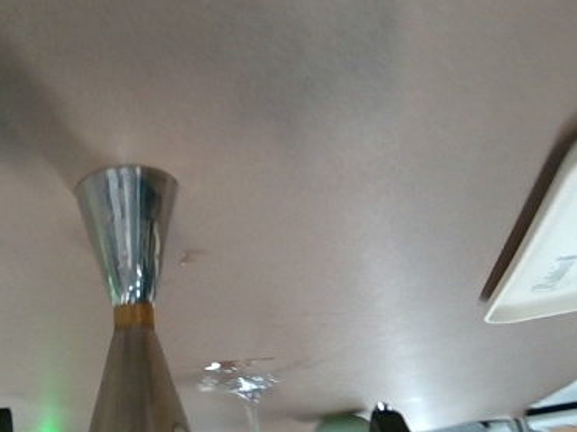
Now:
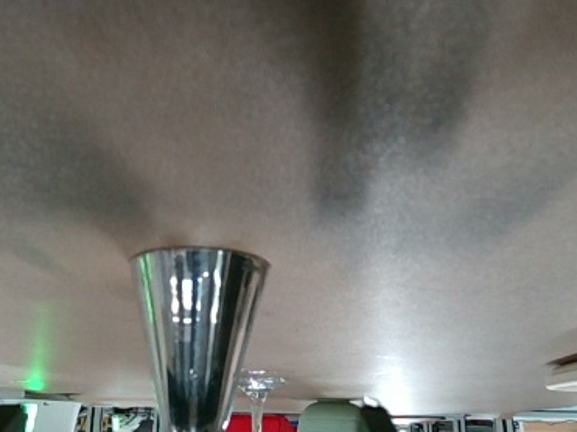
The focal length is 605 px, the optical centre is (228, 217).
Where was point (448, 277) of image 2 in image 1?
[322, 173]
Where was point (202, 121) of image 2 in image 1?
[82, 28]
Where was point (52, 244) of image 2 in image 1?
[16, 182]
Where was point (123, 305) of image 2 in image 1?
[90, 263]
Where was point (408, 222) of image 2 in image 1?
[256, 109]
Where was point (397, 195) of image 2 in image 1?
[233, 79]
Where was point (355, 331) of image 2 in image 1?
[295, 274]
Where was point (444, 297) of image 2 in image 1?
[336, 204]
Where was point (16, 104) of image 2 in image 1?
out of view
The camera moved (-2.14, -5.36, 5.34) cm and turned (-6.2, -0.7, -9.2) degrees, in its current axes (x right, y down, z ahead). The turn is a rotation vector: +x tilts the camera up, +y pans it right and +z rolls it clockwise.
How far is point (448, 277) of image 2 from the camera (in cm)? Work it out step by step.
Match in image 1: (322, 173)
Lens distortion: small
Without the rotation = (322, 173) rotated by (6.2, 0.7, 9.2) degrees = (342, 123)
Shift in y = 123 − 277 = -154 px
Pixels from centre = 123 − 217 = -94 px
Depth = (focal length × move down − pixels from centre × move ahead) / shift = (605 × (-5.36) − (-94) × 5.34) / (-154) = (-3242.8 − (-501.96)) / (-154) = -2740.84 / (-154) = 17.8 cm
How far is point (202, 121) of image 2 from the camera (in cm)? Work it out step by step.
Match in image 1: (82, 28)
Lens distortion: small
Without the rotation = (82, 28) rotated by (6.2, 0.7, 9.2) degrees = (122, -67)
Shift in y = -67 − 121 = -188 px
Pixels from centre = -67 − 217 = -284 px
Depth = (focal length × move down − pixels from centre × move ahead) / shift = (605 × (-5.36) − (-284) × 5.34) / (-188) = (-3242.8 − (-1516.56)) / (-188) = -1726.24 / (-188) = 9.2 cm
